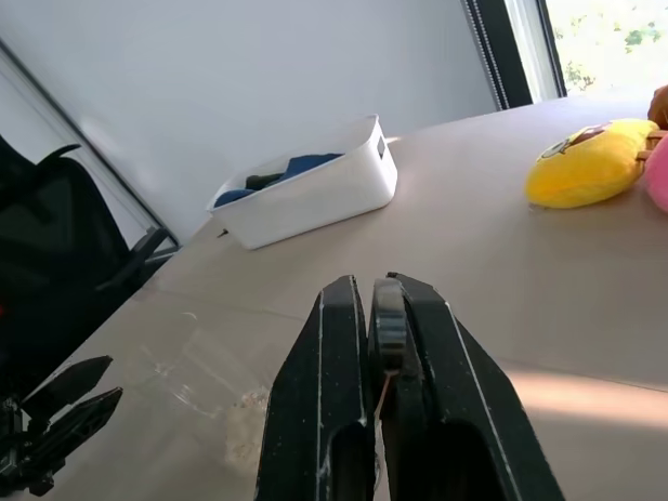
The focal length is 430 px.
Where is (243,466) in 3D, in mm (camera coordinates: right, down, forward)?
(-66, 158, 307)

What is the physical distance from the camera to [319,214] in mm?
527

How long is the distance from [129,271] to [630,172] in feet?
3.166

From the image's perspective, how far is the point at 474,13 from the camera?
621 mm

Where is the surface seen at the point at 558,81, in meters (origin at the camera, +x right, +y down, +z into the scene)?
(0.383, -0.289, 0.732)

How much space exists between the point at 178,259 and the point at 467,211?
54.4 cm

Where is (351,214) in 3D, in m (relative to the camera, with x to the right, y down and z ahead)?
(0.021, -0.043, 0.521)

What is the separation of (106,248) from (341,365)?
1.209 meters

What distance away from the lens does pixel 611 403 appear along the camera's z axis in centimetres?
22.9

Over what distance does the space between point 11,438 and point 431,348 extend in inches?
14.12

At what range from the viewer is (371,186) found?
1.627 feet

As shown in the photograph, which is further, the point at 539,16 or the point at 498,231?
the point at 539,16

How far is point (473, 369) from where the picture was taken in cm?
6.5

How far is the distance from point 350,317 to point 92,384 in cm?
36.0

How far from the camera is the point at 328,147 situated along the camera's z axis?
56.0cm

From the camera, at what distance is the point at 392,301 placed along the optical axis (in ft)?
0.239

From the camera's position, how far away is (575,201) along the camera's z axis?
0.339 meters

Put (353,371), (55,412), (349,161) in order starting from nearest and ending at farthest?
1. (353,371)
2. (55,412)
3. (349,161)

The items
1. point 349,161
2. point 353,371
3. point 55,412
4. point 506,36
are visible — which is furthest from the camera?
point 506,36

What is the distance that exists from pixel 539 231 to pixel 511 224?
0.091 ft

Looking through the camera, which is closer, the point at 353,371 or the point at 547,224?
the point at 353,371

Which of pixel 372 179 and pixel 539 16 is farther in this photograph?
pixel 539 16

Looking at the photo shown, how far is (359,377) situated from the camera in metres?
0.063
